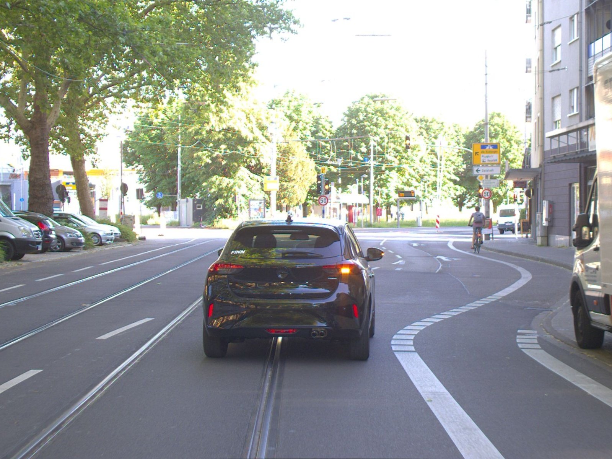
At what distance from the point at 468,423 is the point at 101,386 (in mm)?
3471

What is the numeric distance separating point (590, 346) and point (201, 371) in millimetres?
5062

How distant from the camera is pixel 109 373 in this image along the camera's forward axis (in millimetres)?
12307

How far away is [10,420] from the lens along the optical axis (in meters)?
9.63

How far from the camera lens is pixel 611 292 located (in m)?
13.6

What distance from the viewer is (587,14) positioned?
49.3 metres

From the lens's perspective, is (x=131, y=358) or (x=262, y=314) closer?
(x=262, y=314)

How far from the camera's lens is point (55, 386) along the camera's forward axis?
1132 cm

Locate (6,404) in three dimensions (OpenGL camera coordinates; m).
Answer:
(-2.34, -1.36, -10.24)

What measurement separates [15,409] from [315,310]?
3.41 meters

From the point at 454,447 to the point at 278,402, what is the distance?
2.24 metres

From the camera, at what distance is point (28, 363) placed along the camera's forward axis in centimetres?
1295

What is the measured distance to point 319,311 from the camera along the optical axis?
12360 millimetres

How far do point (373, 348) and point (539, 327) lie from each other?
228 inches

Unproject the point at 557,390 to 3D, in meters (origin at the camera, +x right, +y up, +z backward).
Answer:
(2.21, -1.40, -11.48)

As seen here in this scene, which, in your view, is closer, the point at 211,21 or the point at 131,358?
the point at 131,358

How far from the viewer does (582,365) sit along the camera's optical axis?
13.6m

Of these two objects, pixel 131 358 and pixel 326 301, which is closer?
pixel 326 301

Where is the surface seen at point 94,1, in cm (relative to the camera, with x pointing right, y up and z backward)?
(-636, 680, -3943)

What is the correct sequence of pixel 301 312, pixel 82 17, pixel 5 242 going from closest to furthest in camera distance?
pixel 301 312 < pixel 5 242 < pixel 82 17

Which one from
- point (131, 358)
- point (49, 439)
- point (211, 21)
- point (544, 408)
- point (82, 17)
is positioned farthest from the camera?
point (211, 21)

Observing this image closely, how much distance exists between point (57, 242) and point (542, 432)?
42.4 metres

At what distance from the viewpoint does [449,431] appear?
9173 mm
